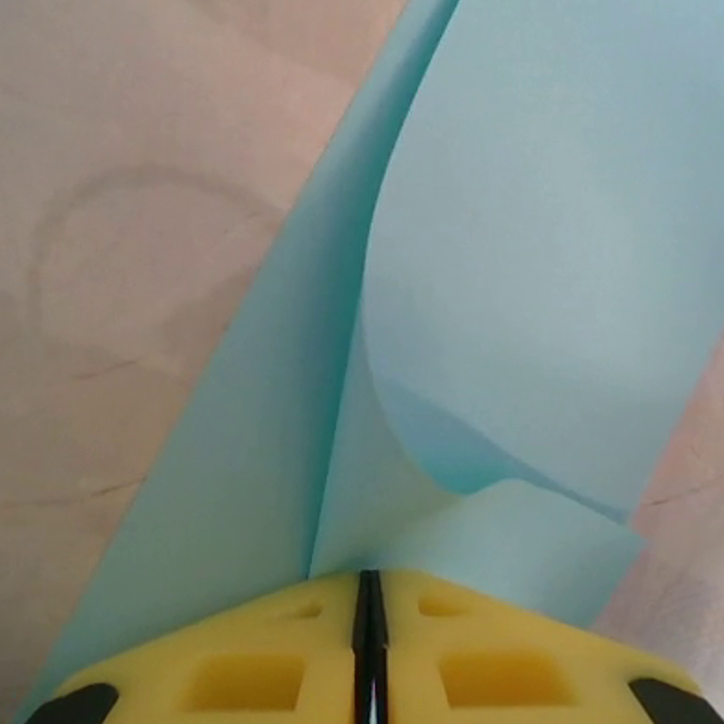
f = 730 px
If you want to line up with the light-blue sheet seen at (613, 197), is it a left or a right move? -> right
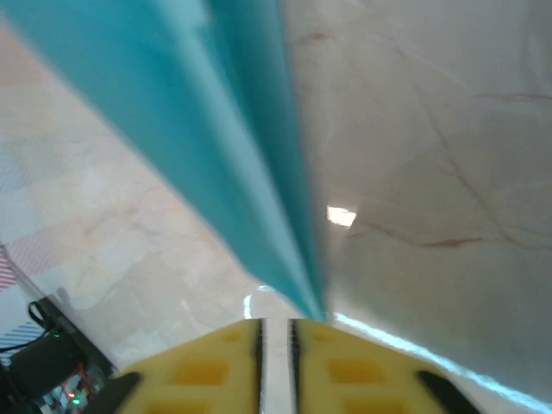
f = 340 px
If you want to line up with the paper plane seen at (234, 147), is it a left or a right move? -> left
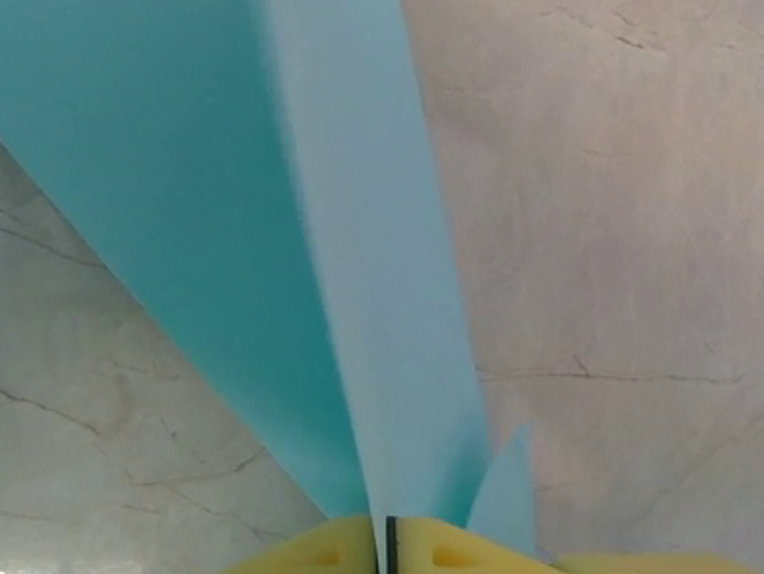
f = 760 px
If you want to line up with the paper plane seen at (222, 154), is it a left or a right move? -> left
